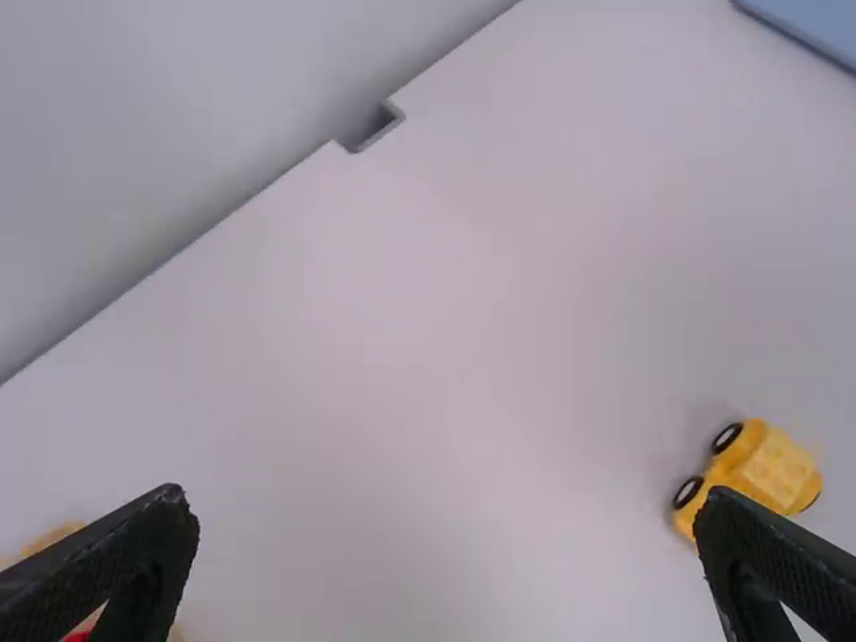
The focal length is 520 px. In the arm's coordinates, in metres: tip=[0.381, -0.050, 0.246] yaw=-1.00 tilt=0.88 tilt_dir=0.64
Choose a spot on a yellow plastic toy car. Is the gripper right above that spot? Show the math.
Yellow plastic toy car: at (756, 460)
Spot straight below the gripper: (479, 548)
Error right in the picture ≈ 0.178 m
Error up in the picture ≈ 0.049 m
Picture right, in the arm's axes = (cos(yaw), sin(yaw)) = (cos(-1.00), sin(-1.00)) = (0.540, -0.841)
Picture up, in the arm's axes = (-sin(yaw), cos(yaw)) = (0.841, 0.540)
Move = error right × picture right + error up × picture up = 0.178 × (0.540, -0.841) + 0.049 × (0.841, 0.540) = (0.137, -0.123) m
Target = tip + move = (0.381, -0.050) + (0.137, -0.123) = (0.518, -0.173) m
Length of the move = √(0.137² + (-0.123)²) = 0.184 m
Lined up (within 0.02 m)? 0.184 ≥ 0.02, so no
